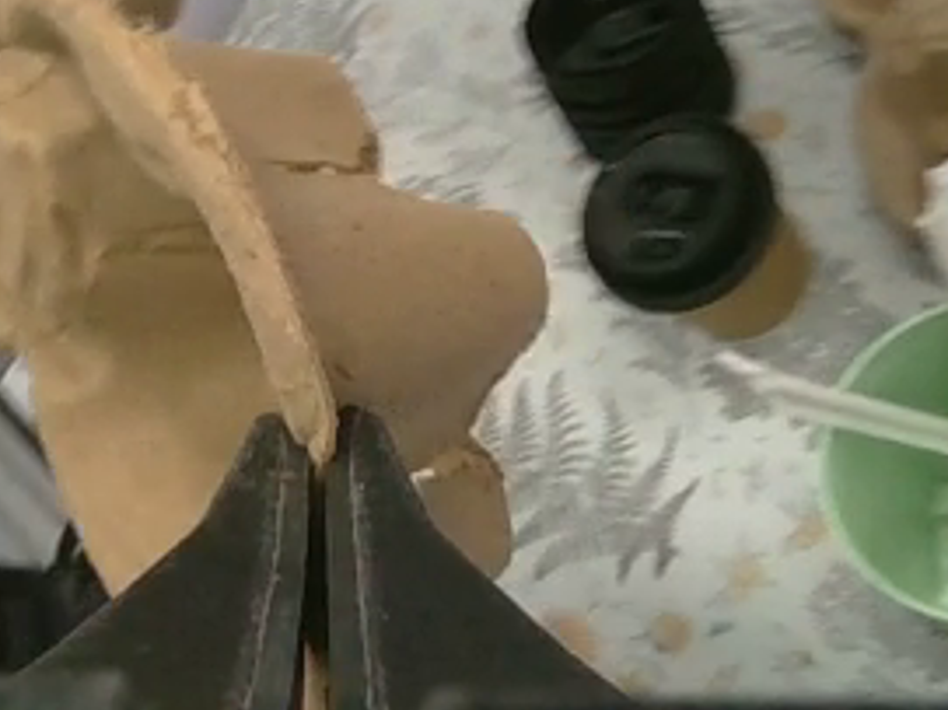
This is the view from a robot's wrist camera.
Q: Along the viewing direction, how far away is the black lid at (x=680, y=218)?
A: 57.2 centimetres
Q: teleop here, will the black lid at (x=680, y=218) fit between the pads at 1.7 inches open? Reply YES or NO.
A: NO
